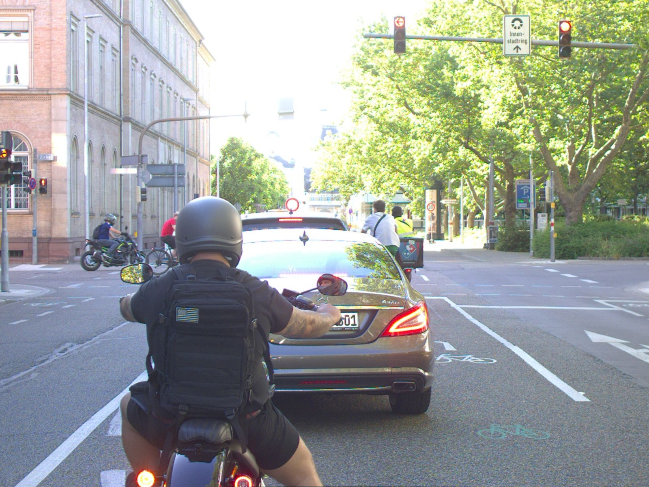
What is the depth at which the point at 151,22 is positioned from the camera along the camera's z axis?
212 feet

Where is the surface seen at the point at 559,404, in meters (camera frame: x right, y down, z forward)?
(1.96, 1.33, 11.54)

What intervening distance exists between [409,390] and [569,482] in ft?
6.27

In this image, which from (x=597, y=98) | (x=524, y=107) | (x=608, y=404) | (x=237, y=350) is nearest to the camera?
(x=237, y=350)

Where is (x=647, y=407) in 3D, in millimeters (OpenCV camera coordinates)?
(2664, 1342, 11432)

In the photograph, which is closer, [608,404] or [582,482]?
[582,482]

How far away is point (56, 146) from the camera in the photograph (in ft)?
159

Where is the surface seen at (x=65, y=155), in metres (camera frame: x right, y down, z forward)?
(-8.97, -3.04, 48.17)

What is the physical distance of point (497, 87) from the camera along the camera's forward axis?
199 feet

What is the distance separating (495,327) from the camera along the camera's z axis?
65.9 ft

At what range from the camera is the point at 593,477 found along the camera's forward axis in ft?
27.6

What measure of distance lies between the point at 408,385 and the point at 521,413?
1.73 meters

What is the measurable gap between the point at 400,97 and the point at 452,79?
757 centimetres

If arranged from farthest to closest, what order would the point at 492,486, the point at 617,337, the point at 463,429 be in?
the point at 617,337
the point at 463,429
the point at 492,486

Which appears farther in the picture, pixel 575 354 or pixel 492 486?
pixel 575 354

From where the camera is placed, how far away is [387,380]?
963 centimetres

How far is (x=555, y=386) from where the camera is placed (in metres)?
12.9

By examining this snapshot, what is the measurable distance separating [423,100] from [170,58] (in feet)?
46.7

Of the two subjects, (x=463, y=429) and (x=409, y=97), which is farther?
(x=409, y=97)

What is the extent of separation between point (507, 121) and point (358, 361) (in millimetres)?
50407

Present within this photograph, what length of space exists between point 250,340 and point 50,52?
148ft

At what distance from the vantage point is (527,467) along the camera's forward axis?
863 cm

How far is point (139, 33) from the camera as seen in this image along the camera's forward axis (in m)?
60.7
